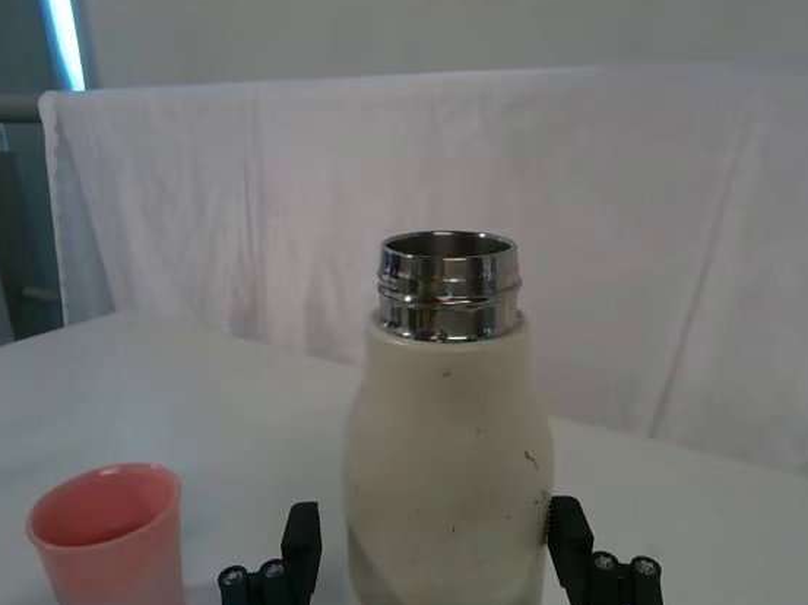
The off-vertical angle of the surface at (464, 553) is 3 degrees.
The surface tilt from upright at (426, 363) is 7 degrees.
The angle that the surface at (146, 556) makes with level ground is 82 degrees.
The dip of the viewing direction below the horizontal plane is 17 degrees.
